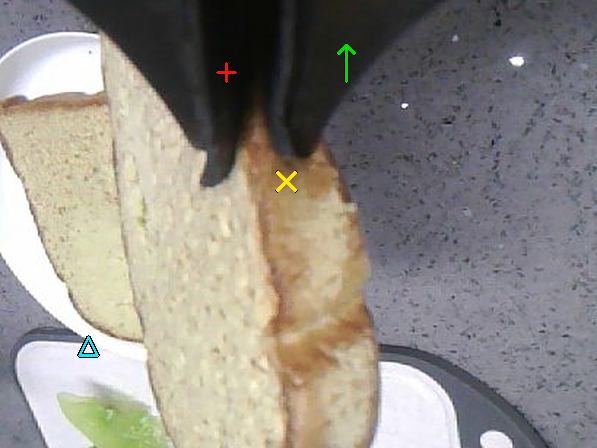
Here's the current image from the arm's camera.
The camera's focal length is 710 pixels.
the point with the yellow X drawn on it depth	117 millimetres
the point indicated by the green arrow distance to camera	85 millimetres
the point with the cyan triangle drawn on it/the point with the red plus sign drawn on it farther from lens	the point with the cyan triangle drawn on it
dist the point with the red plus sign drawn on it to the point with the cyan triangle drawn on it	369 millimetres
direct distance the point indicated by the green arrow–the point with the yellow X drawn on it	35 millimetres
